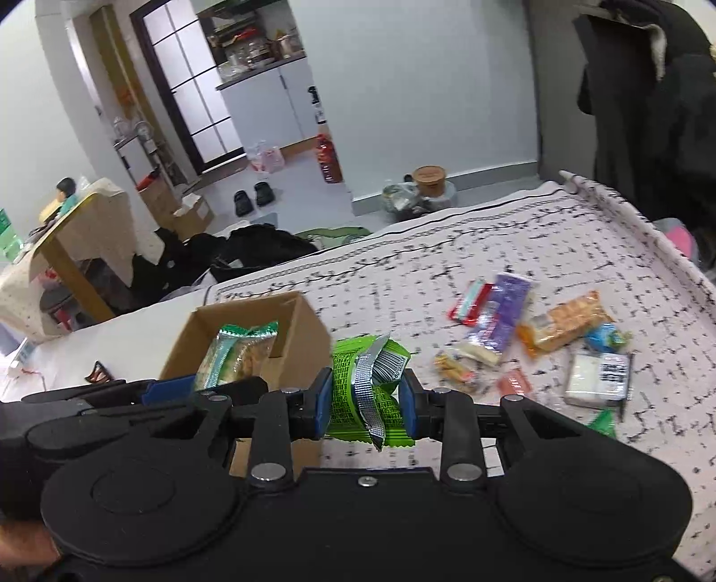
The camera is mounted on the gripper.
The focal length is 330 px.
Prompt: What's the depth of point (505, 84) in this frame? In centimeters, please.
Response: It's about 111 cm away.

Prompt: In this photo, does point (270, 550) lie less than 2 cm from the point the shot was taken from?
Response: nope

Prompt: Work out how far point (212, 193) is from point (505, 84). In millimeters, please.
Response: My estimate is 2180 mm.

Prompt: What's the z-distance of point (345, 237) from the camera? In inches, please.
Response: The depth is 55 in.

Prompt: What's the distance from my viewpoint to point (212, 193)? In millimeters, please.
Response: Close to 2344 mm.

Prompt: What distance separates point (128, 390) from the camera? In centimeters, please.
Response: 16 cm from the camera.

